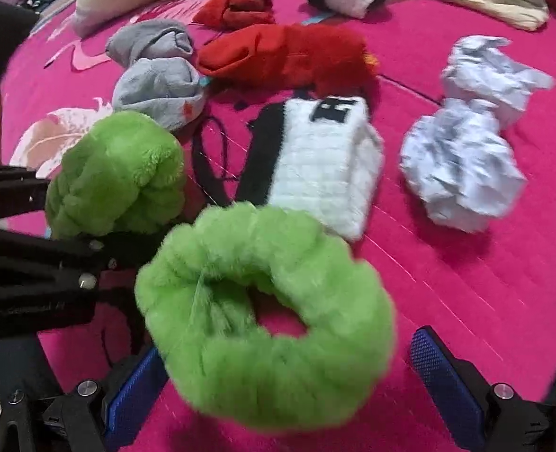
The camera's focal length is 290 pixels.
Q1. Give the pixel coordinates of the pink bedspread.
A1. (490, 270)

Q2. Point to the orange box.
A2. I can't see the orange box here.

Q3. Find a rolled green sock and give the pixel.
A3. (264, 317)

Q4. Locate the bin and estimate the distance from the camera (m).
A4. The camera can't see the bin from here.

